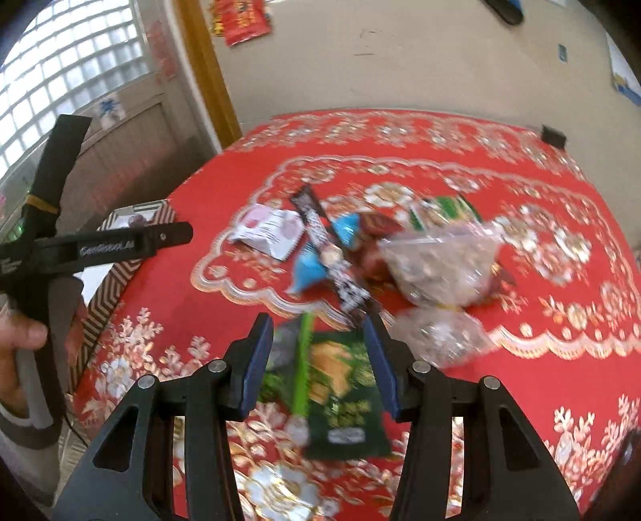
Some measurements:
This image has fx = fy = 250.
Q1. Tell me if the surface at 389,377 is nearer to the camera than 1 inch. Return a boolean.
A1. false

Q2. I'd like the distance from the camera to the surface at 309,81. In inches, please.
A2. approximately 22.1 inches

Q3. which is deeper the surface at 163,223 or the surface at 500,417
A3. the surface at 163,223

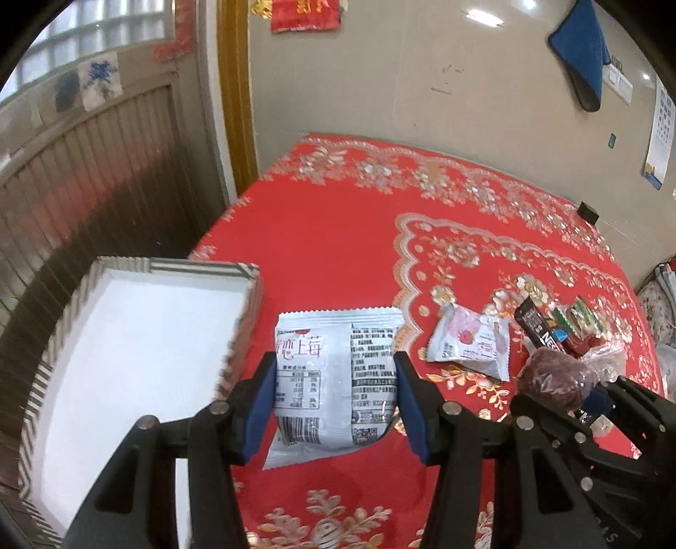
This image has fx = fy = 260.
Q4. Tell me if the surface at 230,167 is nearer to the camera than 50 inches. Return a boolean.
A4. true

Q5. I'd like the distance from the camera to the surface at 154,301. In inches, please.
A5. approximately 8.6 inches

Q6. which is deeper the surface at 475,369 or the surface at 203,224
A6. the surface at 203,224

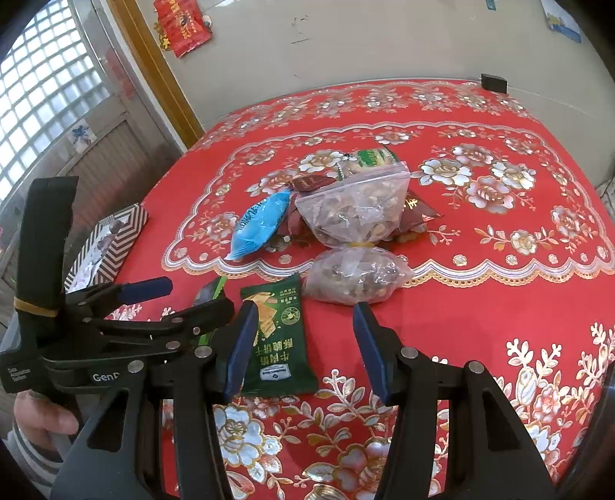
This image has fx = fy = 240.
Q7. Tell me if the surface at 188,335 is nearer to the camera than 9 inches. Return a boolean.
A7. true

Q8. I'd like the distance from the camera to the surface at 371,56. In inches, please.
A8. approximately 17.7 inches

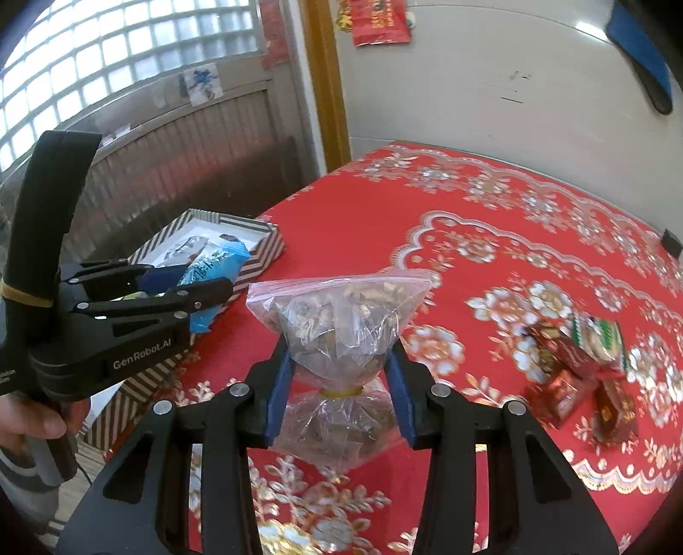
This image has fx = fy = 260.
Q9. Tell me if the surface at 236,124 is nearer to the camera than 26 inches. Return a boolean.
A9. true

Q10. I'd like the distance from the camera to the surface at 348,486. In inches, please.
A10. approximately 5.3 inches

